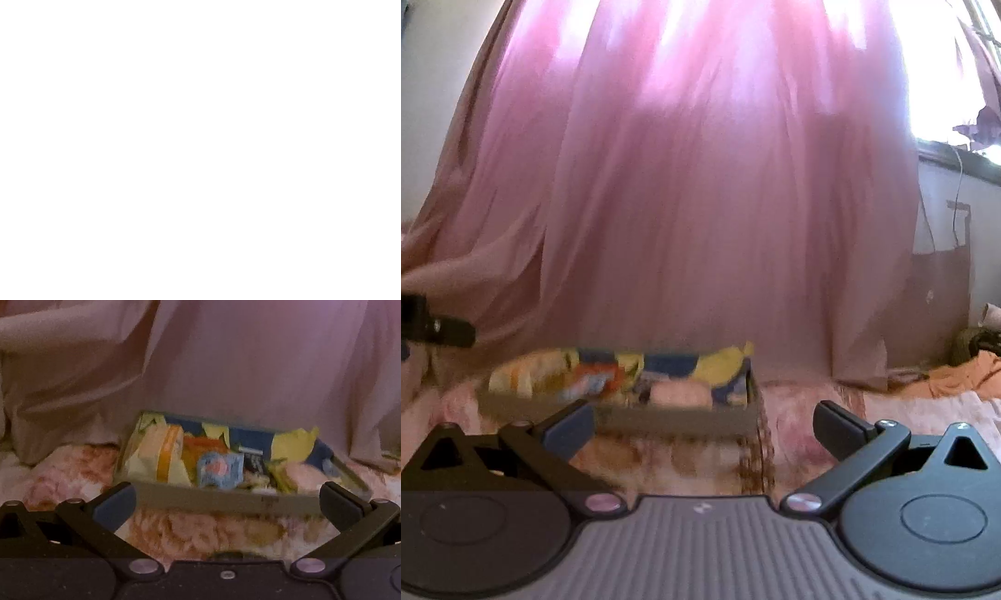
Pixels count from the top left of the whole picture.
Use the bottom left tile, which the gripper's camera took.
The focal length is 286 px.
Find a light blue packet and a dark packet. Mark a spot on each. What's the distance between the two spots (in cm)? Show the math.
Light blue packet: at (219, 469), depth ~ 36.7 cm
Dark packet: at (255, 462), depth ~ 45.1 cm
Offset in the image plane ~ 5.6 cm
Depth offset = 45.1 - 36.7 = 8.4 cm
Straight-line distance = sqrt(offset in the image plane**2 + depth offset**2) = sqrt(5.6**2 + 8.4**2) = 10.1 cm
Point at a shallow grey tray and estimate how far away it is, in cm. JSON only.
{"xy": [224, 497], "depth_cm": 31.3}
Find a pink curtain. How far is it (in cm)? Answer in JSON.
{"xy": [262, 305], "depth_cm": 54.7}
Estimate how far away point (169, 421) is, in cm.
53.3
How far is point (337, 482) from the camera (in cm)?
42.8
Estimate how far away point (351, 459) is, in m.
0.714
